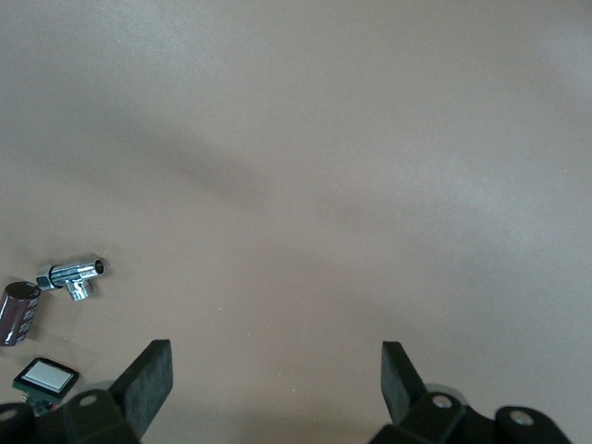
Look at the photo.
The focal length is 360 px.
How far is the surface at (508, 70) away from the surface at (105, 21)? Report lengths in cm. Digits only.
35.4
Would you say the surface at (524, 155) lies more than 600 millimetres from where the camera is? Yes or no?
No.
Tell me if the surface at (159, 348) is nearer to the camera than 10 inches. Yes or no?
Yes.
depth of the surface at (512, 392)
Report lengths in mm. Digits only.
404
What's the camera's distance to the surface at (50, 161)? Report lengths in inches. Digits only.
13.3
